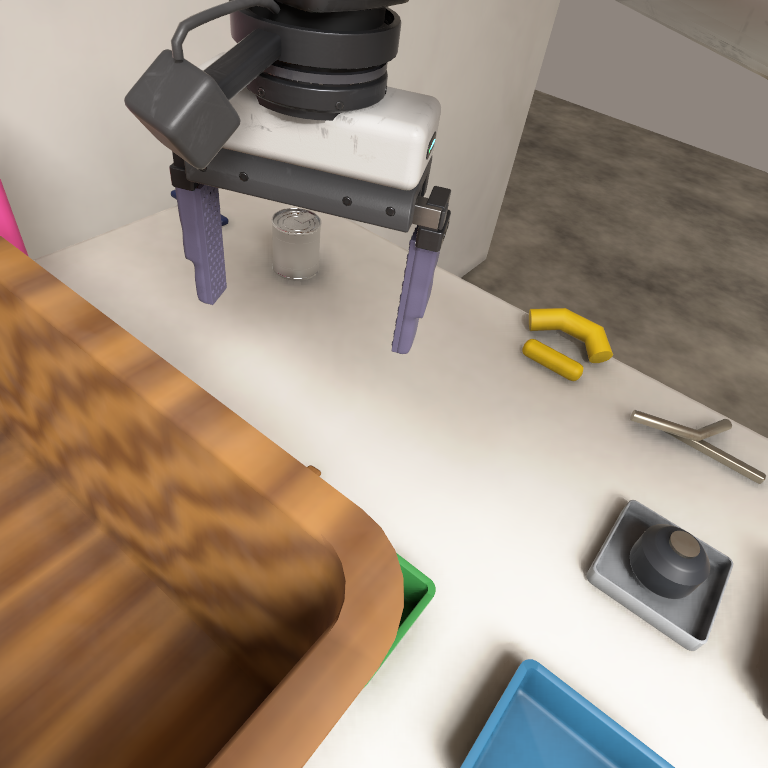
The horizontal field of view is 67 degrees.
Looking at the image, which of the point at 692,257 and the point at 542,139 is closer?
the point at 692,257

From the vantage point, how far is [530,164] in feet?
9.566

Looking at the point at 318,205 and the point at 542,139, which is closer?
the point at 318,205

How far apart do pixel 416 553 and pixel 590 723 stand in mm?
162

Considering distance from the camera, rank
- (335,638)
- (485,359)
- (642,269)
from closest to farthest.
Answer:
1. (335,638)
2. (485,359)
3. (642,269)

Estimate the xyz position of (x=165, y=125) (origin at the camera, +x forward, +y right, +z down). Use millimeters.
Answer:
(180, -68, -81)

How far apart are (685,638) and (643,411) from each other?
0.816 feet

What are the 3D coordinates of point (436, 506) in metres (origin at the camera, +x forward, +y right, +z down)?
(0.492, 0.045, 0.105)

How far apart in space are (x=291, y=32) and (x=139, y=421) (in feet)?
0.633

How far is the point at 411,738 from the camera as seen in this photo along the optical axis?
14.42 inches

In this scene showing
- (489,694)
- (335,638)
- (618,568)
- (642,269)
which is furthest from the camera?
(642,269)

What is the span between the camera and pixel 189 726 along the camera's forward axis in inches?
13.75

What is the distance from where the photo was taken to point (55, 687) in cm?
35.5

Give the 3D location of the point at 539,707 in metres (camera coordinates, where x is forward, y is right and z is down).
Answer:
(0.385, 0.104, 0.216)

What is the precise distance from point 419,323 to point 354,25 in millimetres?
454

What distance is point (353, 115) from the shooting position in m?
0.240

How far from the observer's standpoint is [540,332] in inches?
26.87

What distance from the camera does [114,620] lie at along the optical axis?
387 mm

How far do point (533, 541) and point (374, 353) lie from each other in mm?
255

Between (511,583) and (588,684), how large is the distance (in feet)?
0.276

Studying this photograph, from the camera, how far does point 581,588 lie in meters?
0.455

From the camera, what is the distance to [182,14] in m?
0.780

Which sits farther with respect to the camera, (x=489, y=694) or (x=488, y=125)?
(x=488, y=125)
